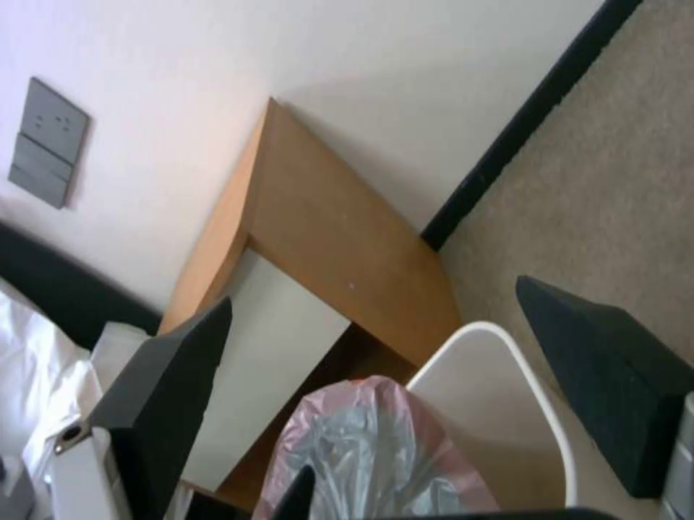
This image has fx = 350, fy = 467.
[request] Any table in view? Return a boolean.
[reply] true
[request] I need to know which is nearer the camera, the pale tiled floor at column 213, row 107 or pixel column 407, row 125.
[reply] pale tiled floor not visible
